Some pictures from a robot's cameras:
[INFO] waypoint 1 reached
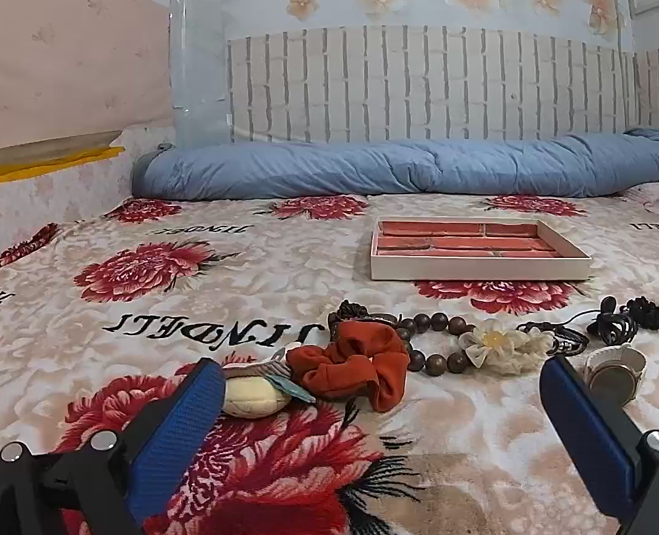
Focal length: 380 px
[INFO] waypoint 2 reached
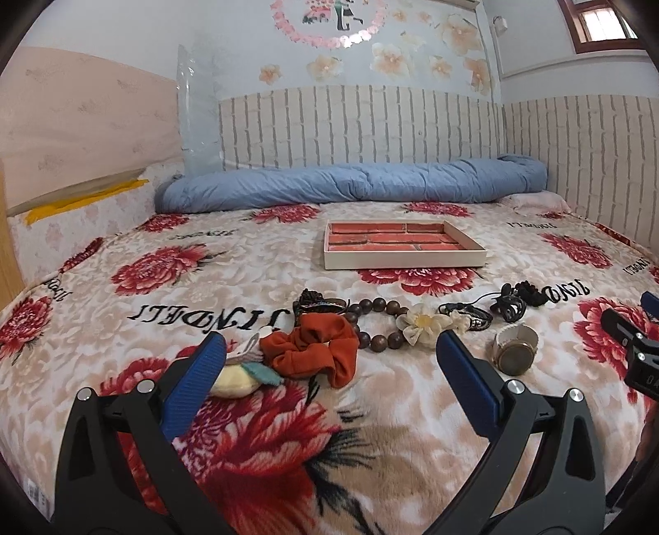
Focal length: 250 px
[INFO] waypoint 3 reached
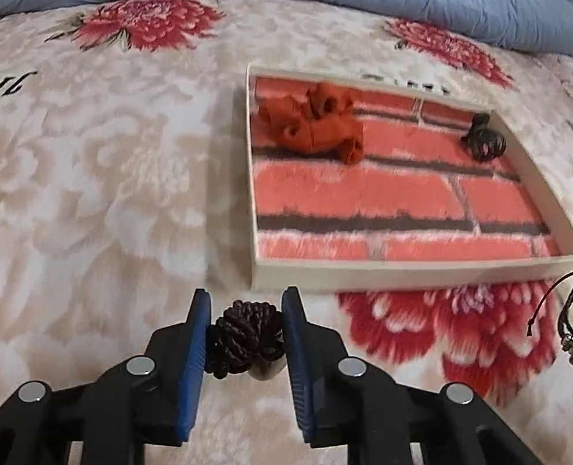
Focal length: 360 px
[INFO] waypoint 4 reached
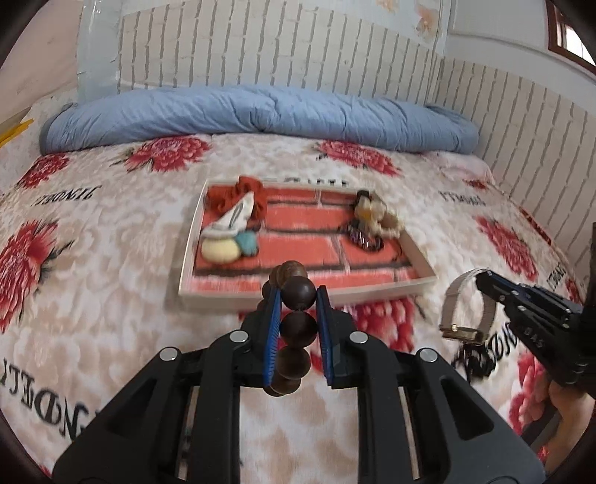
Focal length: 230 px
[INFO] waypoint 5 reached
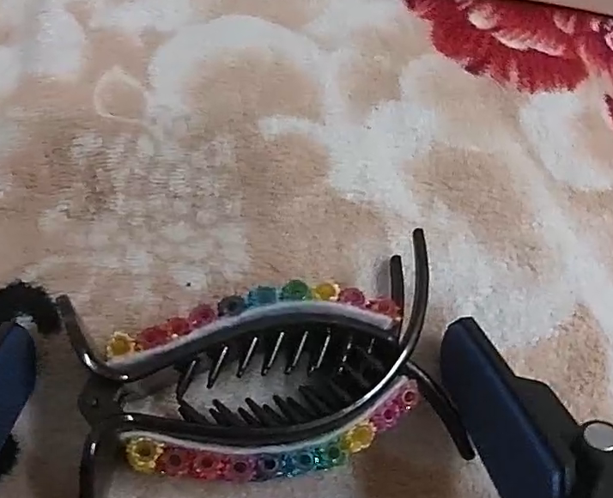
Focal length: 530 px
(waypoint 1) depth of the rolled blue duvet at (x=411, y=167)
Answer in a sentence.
The distance from the camera to the rolled blue duvet at (x=411, y=167) is 107.5 cm.

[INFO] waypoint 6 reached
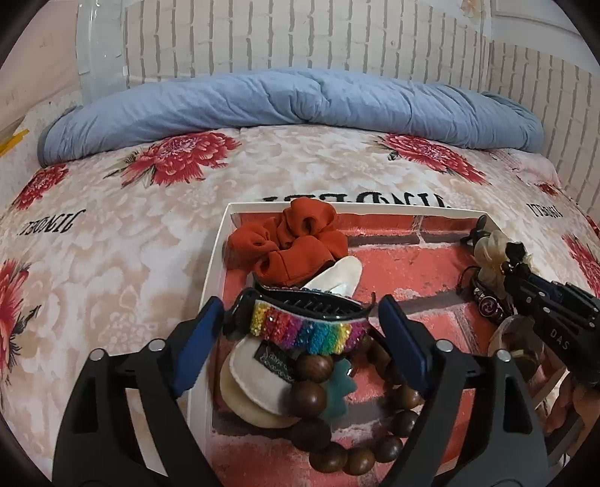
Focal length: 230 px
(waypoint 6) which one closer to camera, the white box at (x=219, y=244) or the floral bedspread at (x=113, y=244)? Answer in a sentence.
Between the white box at (x=219, y=244) and the floral bedspread at (x=113, y=244), the lens is nearest to the white box.

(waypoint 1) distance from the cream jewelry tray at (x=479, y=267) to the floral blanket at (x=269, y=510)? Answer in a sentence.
Taking depth into account, the cream jewelry tray at (x=479, y=267) and the floral blanket at (x=269, y=510) are 41.3 cm apart.

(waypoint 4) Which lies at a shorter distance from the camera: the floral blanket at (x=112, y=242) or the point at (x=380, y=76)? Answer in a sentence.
Between the point at (x=380, y=76) and the floral blanket at (x=112, y=242), the nearer to the camera turns out to be the floral blanket at (x=112, y=242).

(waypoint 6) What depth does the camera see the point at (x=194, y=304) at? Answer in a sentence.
In camera coordinates, the point at (x=194, y=304) has a depth of 16.7 cm.

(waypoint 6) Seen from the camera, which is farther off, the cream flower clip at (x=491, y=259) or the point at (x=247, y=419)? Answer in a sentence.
Given the cream flower clip at (x=491, y=259) and the point at (x=247, y=419), the farther one from the lens is the cream flower clip at (x=491, y=259).

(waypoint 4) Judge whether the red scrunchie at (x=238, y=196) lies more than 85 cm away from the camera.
No.

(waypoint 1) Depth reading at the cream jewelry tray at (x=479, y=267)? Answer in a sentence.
As far as I can tell, the cream jewelry tray at (x=479, y=267) is 49.3 cm from the camera.

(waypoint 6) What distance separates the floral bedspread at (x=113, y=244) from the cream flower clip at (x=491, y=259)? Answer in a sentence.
Going straight from the floral bedspread at (x=113, y=244) to the cream flower clip at (x=491, y=259) covers 41.5 cm.

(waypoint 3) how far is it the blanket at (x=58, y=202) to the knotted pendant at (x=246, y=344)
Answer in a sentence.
The straight-line distance between the blanket at (x=58, y=202) and the knotted pendant at (x=246, y=344) is 21.2 cm.

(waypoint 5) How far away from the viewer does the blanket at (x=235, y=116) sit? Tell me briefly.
The scene depth at the blanket at (x=235, y=116) is 14.6 cm.

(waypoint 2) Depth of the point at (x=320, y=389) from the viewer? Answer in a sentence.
The distance between the lens and the point at (x=320, y=389) is 21.8 cm.

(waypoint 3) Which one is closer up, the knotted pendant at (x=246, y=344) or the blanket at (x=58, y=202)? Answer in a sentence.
Comparing the knotted pendant at (x=246, y=344) with the blanket at (x=58, y=202), the nearer to the camera is the knotted pendant.

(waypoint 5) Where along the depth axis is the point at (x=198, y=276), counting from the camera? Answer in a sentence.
The distance from the camera to the point at (x=198, y=276) is 12.3 cm.

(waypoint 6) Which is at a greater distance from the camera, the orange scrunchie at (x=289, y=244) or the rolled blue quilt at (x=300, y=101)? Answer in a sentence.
Of the pair the orange scrunchie at (x=289, y=244) and the rolled blue quilt at (x=300, y=101), the one farther out is the rolled blue quilt.

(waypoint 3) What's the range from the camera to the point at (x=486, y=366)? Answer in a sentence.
Measured from the camera, the point at (x=486, y=366) is 21.8 cm away.

